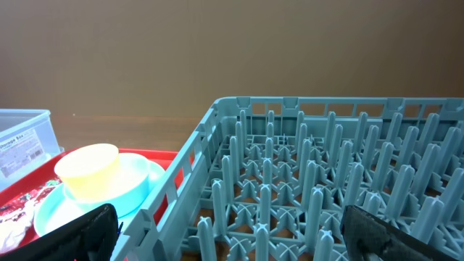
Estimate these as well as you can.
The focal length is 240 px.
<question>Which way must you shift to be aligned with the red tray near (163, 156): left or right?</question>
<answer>Left</answer>
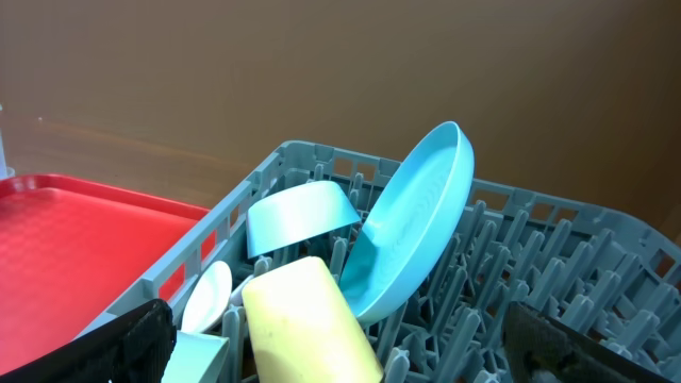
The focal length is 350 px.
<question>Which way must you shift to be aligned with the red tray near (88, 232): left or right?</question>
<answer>Left</answer>
